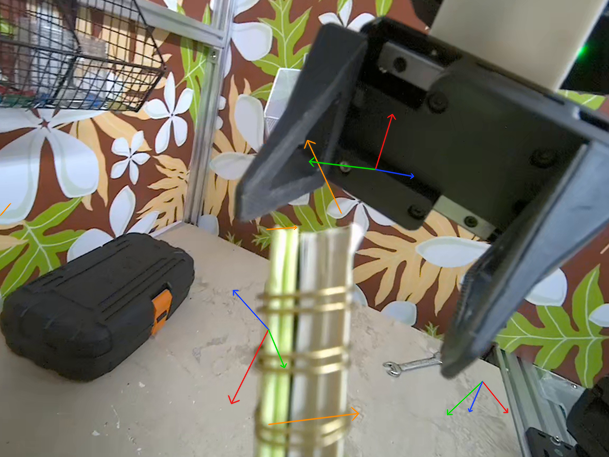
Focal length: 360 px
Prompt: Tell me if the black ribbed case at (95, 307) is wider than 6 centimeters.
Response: yes

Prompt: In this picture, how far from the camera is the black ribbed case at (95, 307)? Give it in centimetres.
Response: 40.4 centimeters

